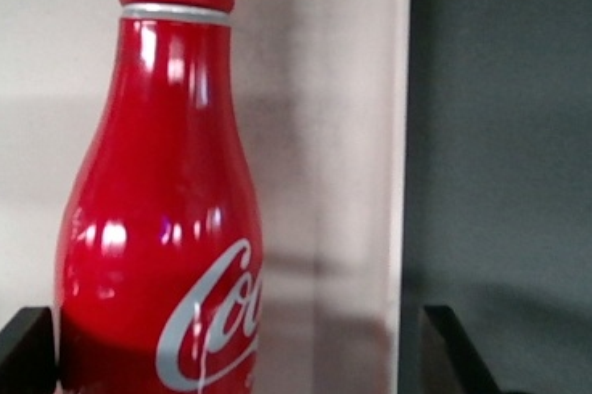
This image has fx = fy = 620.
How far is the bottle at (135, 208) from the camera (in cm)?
14.7
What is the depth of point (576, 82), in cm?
17.3
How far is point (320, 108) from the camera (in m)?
0.186
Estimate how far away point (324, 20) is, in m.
0.185
